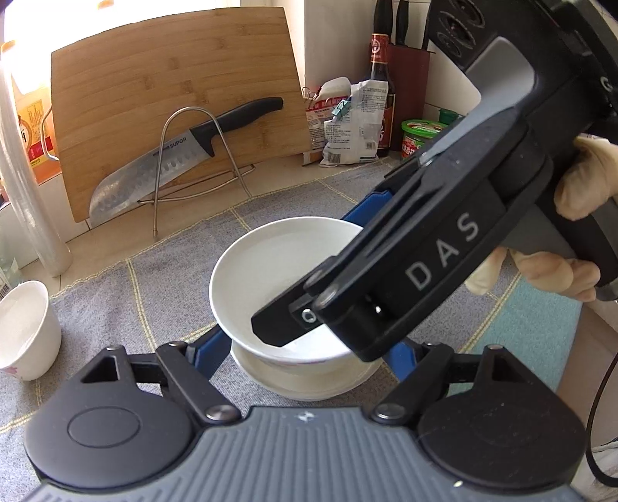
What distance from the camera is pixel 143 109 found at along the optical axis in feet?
0.927

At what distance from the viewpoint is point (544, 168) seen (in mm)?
53

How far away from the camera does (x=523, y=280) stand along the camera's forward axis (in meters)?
0.274

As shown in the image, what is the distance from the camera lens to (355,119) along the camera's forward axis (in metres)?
0.444

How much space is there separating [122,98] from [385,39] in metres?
0.429

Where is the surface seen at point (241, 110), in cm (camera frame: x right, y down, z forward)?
(-8.3, -19.2, 32.7)

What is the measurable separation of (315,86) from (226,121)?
25.1cm

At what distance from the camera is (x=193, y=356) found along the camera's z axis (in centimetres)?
10.3

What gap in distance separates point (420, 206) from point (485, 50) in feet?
0.274

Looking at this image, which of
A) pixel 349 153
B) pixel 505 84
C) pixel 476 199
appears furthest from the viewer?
pixel 349 153

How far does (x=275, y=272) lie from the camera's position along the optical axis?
19.3 cm

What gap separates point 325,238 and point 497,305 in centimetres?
20.6

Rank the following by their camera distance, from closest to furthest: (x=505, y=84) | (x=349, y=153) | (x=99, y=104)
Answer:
(x=505, y=84), (x=99, y=104), (x=349, y=153)

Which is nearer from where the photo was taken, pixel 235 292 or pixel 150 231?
pixel 235 292

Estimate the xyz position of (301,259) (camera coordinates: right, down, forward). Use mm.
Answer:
(-3, 0, 197)

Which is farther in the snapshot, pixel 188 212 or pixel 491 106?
pixel 188 212

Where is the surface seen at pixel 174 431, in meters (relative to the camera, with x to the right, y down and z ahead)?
(-0.028, 0.037, 0.049)

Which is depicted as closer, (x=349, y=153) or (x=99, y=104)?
(x=99, y=104)

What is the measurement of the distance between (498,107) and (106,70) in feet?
1.338

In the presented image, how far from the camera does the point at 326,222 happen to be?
191mm

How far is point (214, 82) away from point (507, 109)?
366 mm

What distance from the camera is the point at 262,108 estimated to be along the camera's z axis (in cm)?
33.9

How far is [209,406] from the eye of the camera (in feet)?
0.199
